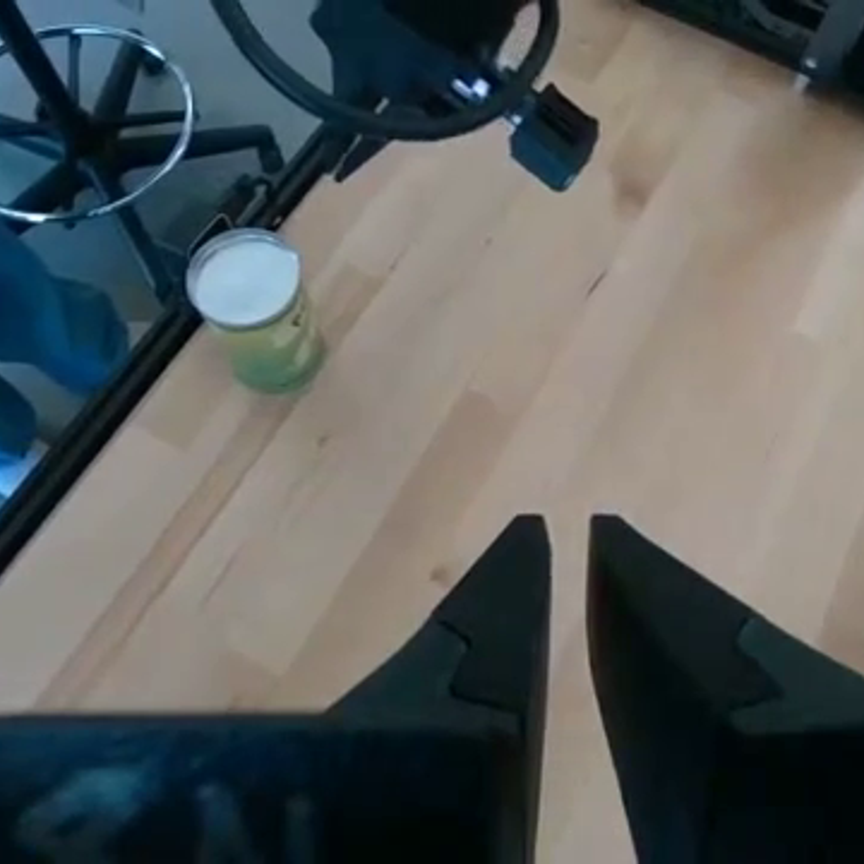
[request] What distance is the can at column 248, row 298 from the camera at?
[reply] That's 46.4 centimeters.
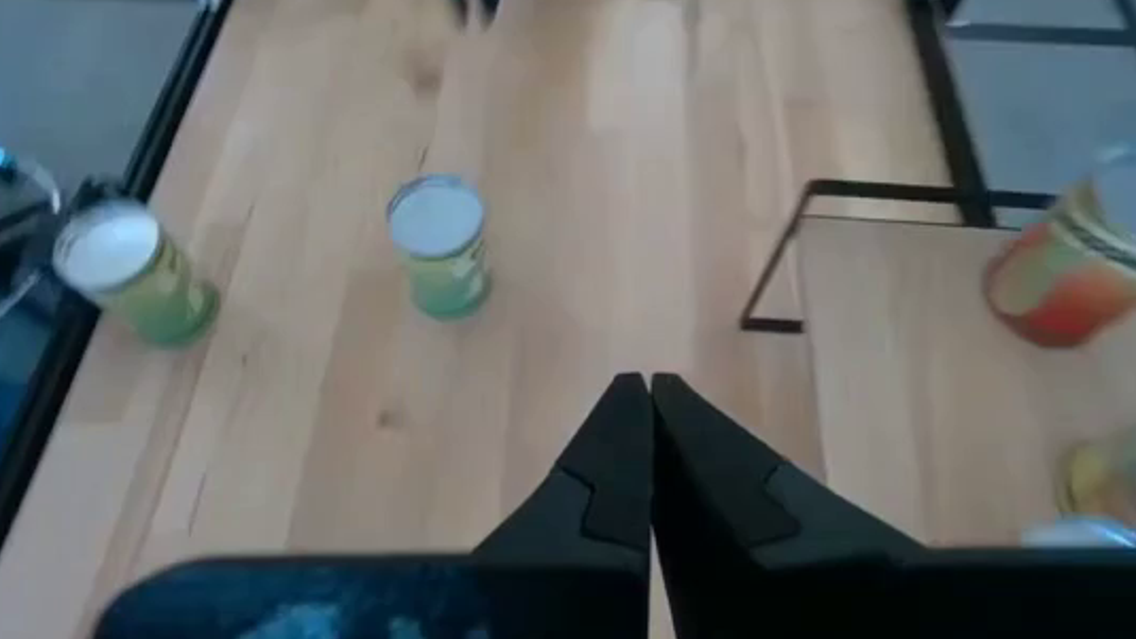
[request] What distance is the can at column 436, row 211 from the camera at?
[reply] That's 48.2 centimeters.
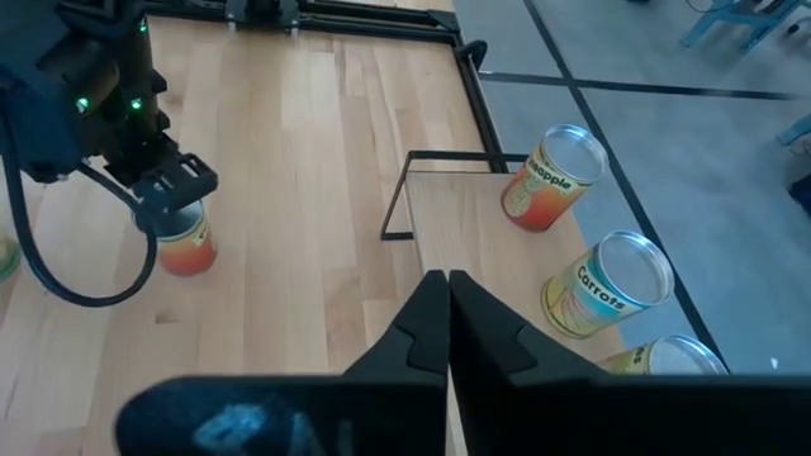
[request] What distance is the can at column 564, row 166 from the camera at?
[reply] That's 38.0 centimeters.
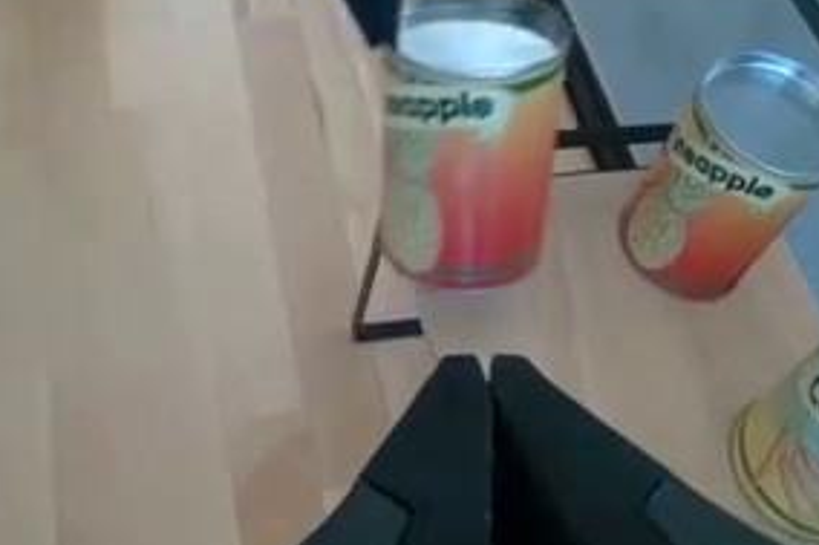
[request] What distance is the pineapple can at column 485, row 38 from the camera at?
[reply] That's 33.3 centimeters.
